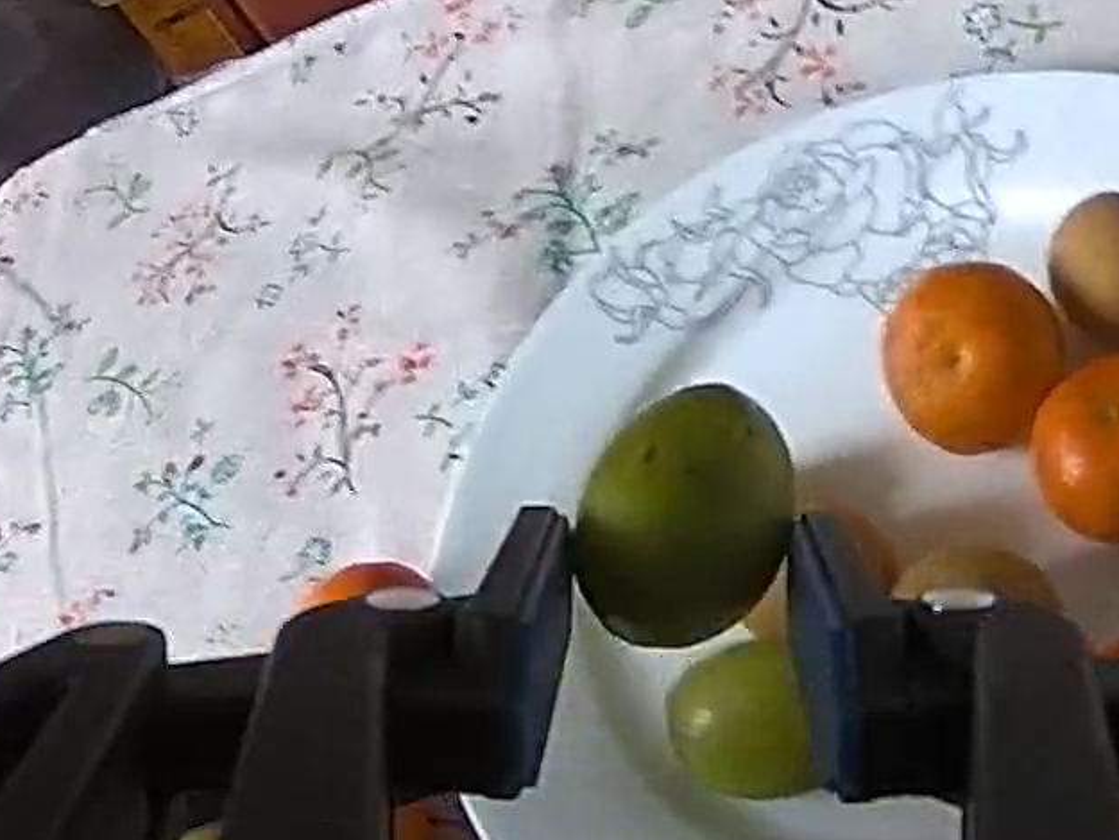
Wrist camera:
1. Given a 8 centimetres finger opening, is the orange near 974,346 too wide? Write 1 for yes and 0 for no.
0
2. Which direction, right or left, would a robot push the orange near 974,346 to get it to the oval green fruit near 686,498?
Left.
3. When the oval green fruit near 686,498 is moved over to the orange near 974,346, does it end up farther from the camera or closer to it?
Farther.
